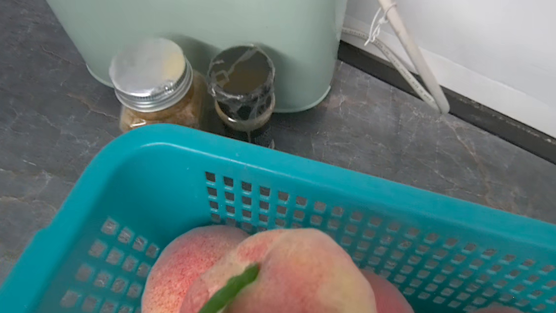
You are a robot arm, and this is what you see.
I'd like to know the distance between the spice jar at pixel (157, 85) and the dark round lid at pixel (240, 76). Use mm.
46 millimetres
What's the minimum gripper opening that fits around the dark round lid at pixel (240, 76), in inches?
1.6 inches
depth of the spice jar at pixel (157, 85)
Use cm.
18.3 centimetres
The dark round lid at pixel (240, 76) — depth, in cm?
20.1 centimetres
